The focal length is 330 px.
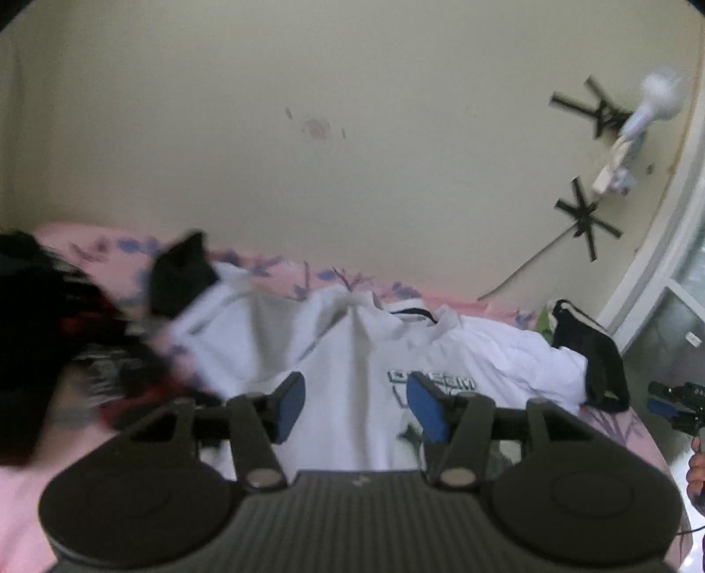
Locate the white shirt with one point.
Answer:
[352,352]

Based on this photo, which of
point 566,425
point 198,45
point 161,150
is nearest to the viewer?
point 566,425

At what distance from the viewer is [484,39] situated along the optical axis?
322 mm

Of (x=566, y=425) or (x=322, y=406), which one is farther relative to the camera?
(x=322, y=406)

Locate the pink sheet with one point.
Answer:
[26, 493]

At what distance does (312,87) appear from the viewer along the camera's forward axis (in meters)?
0.340

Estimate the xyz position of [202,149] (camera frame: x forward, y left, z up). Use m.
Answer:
(0.356, 0.201, 0.195)

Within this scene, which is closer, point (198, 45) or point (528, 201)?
point (198, 45)

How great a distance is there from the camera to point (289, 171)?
15.77 inches

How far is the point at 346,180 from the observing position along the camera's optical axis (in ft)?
1.387

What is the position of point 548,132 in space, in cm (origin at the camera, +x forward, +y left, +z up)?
(41.5, -30.5, 27.3)

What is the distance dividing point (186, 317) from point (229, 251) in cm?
14.9

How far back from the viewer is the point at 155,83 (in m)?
0.284

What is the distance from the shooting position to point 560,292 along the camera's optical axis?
2.042 feet

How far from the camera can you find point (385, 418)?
33.2 centimetres

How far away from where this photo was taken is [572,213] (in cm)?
50.9

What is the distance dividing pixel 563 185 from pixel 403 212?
1.005 ft

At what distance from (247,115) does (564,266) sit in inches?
24.82

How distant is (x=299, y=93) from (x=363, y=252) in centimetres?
25.0
